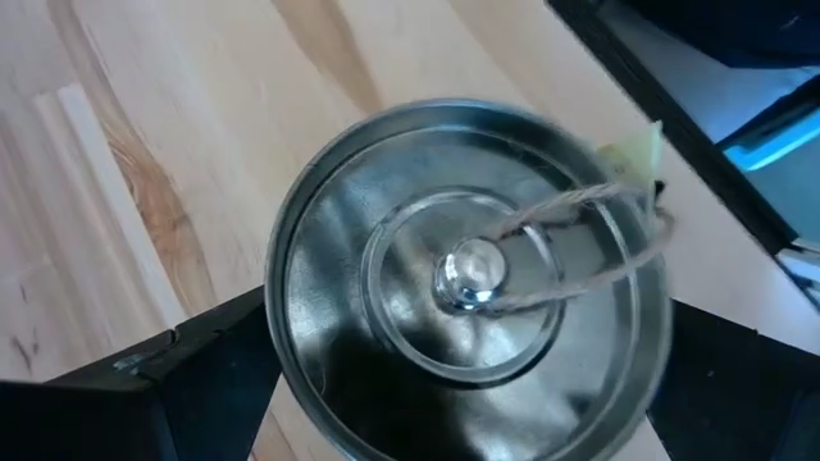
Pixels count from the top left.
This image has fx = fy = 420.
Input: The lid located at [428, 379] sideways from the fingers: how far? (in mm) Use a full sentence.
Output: Laterally, the lid located at [428, 379] lies away from the gripper tips by 7 mm left.
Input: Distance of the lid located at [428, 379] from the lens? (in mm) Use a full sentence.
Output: Relative to the camera, the lid located at [428, 379] sits at a depth of 89 mm.
